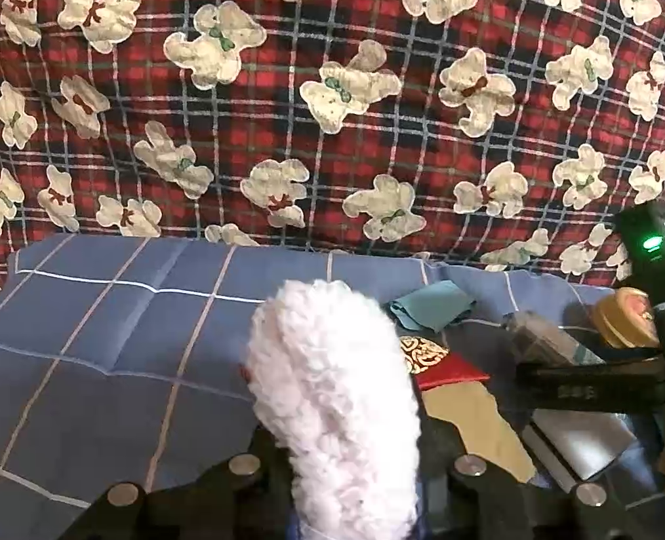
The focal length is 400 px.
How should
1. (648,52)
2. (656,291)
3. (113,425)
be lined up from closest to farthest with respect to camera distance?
(656,291) → (113,425) → (648,52)

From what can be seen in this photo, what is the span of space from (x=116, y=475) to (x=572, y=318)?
1.283 feet

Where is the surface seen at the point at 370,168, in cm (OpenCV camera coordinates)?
(3.1, -8.5, 32.9)

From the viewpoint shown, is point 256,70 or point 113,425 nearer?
point 113,425

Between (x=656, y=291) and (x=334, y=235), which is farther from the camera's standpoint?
(x=334, y=235)

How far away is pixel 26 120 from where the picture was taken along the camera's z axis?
29.8 cm

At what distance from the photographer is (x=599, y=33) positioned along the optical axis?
0.251m

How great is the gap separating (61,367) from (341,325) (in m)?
0.222

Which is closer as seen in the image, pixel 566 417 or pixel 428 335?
pixel 566 417

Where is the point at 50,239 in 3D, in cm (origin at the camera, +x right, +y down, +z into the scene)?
(-29.9, -3.5, 35.0)

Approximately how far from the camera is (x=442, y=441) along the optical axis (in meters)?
0.085

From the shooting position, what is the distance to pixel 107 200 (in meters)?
0.356

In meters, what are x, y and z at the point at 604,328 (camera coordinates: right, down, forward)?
(0.229, 0.048, 0.282)

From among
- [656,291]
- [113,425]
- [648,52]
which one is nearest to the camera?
[656,291]

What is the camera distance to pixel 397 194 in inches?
13.59

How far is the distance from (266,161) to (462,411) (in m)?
0.243

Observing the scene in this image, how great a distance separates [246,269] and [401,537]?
0.969 ft

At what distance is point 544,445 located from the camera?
0.190 meters

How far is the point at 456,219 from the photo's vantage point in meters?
0.364

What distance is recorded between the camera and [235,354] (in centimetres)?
25.5

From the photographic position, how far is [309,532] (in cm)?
6.9

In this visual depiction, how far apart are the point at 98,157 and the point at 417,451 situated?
376 mm

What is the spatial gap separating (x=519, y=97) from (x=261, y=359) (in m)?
0.315
